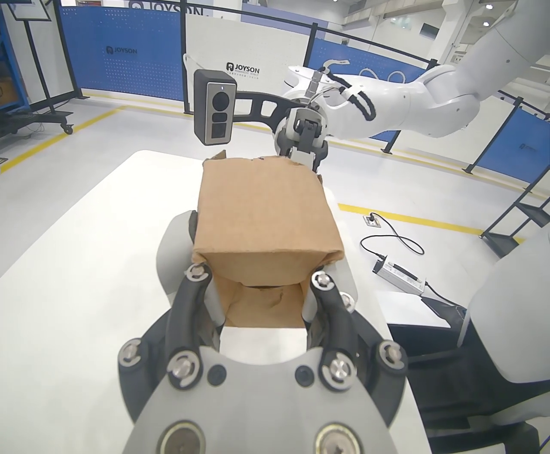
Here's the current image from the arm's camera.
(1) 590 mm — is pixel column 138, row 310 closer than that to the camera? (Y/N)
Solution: Y
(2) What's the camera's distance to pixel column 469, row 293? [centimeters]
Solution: 126.5 cm
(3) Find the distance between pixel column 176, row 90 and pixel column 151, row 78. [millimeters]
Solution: 334 mm
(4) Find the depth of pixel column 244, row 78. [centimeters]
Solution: 248.6 cm
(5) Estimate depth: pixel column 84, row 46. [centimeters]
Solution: 222.9 cm
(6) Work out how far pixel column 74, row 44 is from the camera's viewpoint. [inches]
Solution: 86.9 in
